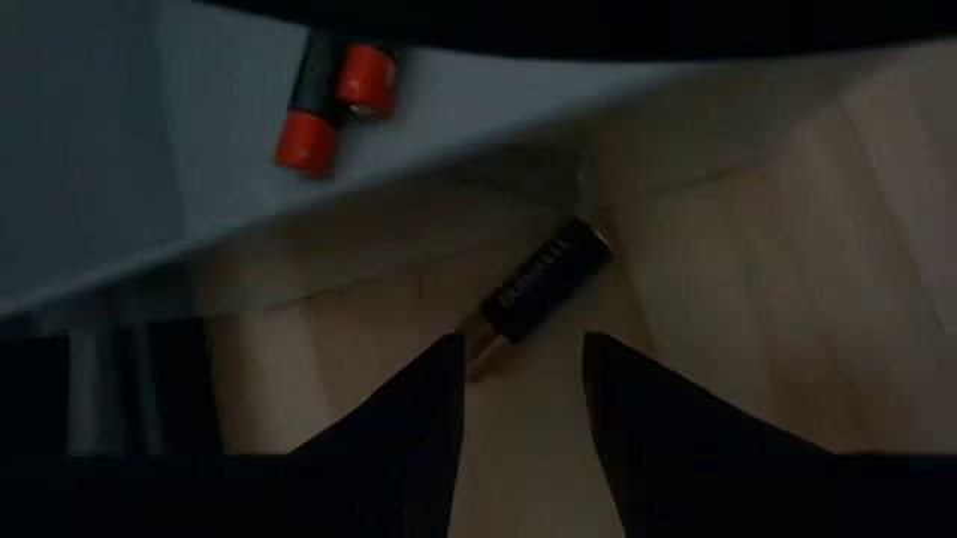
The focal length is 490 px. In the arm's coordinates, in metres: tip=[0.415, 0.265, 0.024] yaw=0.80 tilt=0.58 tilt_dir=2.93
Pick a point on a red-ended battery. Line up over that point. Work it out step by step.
Red-ended battery: pixel (317, 112)
Going straight down, the gripper lands at: (541, 355)
Offset right in the image ≈ -0.058 m
Offset up in the image ≈ 0.066 m
Image right, in the arm's axes = (cos(yaw), sin(yaw)) = (cos(0.80), sin(0.80)) = (0.697, 0.717)
Image up, in the arm's axes = (-sin(yaw), cos(yaw)) = (-0.717, 0.697)
Move = offset right * image right + offset up * image up = -0.058 * (0.697, 0.717) + 0.066 * (-0.717, 0.697) = (-0.088, 0.004) m
Goal = tip + move = (0.415, 0.265) + (-0.088, 0.004) = (0.327, 0.269) m
Distance to move = sqrt((-0.088)^2 + 0.004^2) = 0.088 m
Lined up before the move (within 0.02 m)? 0.088 >= 0.02, so no
